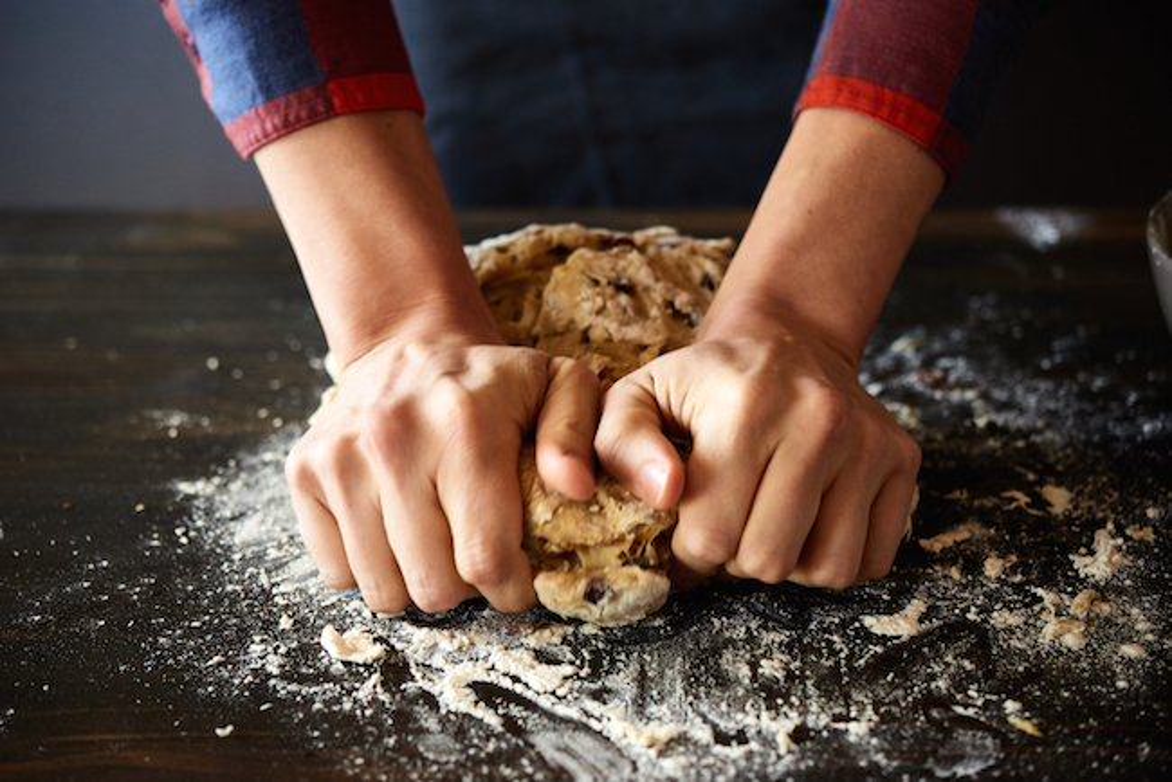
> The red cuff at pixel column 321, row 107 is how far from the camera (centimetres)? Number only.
67.9
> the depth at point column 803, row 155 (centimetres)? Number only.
69.4
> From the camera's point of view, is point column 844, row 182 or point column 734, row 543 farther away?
point column 844, row 182
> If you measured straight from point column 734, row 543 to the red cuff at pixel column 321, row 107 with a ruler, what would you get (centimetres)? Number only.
34.9
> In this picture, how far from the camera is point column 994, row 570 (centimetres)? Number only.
65.1
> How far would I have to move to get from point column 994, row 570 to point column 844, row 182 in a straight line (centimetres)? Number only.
24.0
